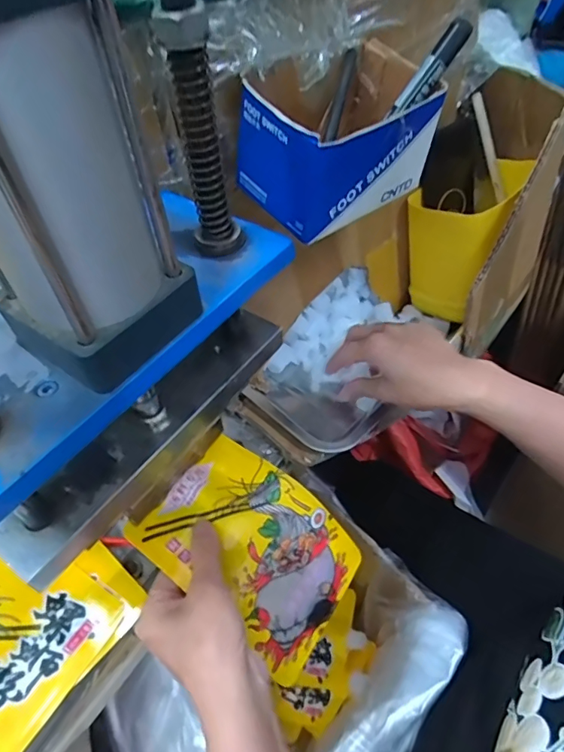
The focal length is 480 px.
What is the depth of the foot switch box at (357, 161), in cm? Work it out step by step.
Edge pixels: (236, 146), (431, 146)
Actual size ≈ 13.6 cm
Size in pixels = 431 − 236 = 195 px
Depth = focal length × actual size / size in pixels = 480 × 13.6 / 195 = 33.5 cm
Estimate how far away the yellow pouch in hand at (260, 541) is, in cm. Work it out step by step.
Edge pixels: (126, 524), (293, 683)
Actual size ≈ 18.1 cm
Size in pixels = √((293 − 126)² + (683 − 524)²) = 231 px
Depth = focal length × actual size / size in pixels = 480 × 18.1 / 231 = 37.6 cm
